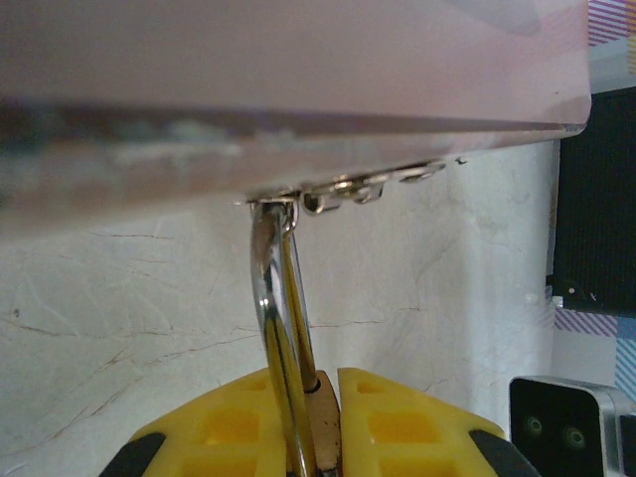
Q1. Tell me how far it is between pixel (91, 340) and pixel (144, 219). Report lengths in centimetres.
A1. 3.2

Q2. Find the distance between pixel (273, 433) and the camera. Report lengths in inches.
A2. 2.4

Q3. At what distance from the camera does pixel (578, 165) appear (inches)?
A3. 20.8

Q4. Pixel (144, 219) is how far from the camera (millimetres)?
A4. 103

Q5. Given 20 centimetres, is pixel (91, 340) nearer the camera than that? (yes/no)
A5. Yes.

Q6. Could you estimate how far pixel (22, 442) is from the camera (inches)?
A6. 3.3

